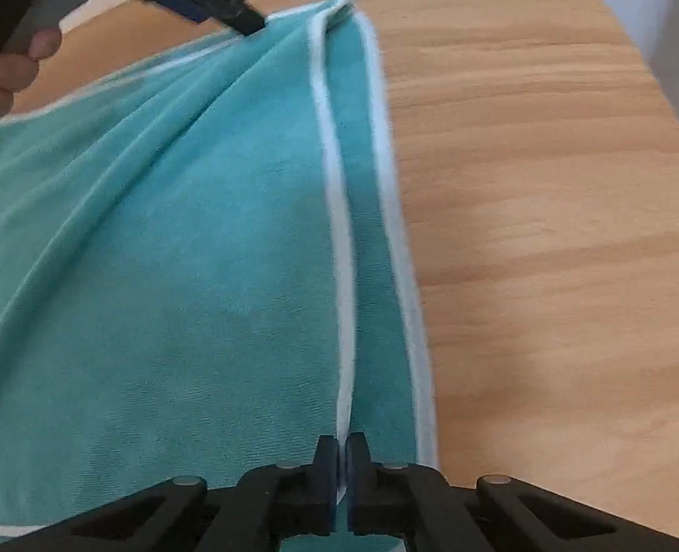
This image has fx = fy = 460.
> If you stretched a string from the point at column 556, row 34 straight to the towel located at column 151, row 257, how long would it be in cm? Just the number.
25.5
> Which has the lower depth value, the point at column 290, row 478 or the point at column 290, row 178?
point at column 290, row 478
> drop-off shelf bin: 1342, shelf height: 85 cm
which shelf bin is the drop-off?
the drop-off shelf bin is 1342.
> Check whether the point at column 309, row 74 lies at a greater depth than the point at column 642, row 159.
yes
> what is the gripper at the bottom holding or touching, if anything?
the white edge of the cloth
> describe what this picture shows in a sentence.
a black gripper pinches the white edge of a teal cloth on a light wooden table, with part of a hand and another dark tool at the top left.
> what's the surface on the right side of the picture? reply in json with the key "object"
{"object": "wooden tabletop"}
